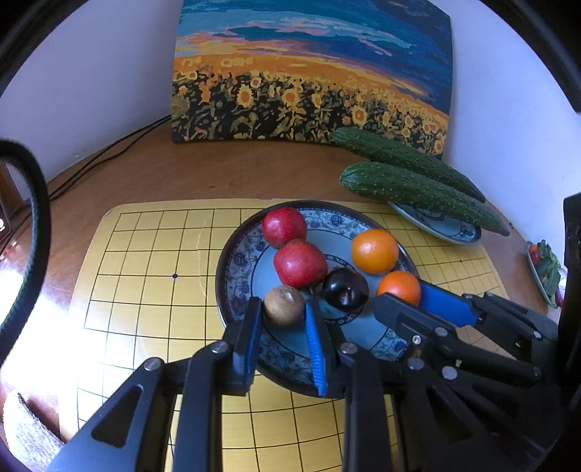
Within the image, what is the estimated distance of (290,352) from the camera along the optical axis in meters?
0.117

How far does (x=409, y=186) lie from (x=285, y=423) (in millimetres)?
200

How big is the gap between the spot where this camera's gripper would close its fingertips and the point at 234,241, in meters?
0.053

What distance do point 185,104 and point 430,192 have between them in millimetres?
311

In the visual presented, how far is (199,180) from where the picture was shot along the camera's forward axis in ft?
0.713

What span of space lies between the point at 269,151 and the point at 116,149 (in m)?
0.245

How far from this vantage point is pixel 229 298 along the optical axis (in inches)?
4.95

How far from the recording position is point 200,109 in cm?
24.3

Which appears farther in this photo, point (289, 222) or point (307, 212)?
point (307, 212)

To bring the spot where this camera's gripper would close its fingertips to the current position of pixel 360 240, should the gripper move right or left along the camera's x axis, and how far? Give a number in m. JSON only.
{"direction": "right", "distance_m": 0.054}

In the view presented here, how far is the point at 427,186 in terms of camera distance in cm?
16.9

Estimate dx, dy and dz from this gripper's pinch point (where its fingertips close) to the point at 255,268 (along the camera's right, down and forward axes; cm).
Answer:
(-1.7, -2.1, 1.8)

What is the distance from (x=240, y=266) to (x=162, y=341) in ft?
0.233

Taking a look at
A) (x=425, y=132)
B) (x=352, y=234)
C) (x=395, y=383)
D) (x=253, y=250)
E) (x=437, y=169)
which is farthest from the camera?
(x=425, y=132)

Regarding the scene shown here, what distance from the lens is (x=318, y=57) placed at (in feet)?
0.737

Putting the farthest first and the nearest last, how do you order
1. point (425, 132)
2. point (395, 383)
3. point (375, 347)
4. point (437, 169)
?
point (425, 132), point (437, 169), point (375, 347), point (395, 383)

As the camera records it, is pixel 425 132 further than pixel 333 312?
Yes

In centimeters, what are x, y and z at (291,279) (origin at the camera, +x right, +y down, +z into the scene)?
(0.6, 1.8, 12.5)

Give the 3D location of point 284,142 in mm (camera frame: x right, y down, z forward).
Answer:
(5, -152, 295)

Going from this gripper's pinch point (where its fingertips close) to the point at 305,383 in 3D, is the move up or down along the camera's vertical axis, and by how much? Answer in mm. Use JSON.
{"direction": "down", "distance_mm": 36}

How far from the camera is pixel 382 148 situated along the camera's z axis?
0.236 meters

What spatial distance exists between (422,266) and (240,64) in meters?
0.325

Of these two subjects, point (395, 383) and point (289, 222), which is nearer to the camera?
point (395, 383)

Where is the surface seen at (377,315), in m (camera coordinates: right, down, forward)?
(0.057, 0.040, 0.121)

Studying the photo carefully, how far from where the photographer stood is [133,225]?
163 mm

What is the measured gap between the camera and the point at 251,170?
239mm

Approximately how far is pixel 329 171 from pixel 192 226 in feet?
0.578
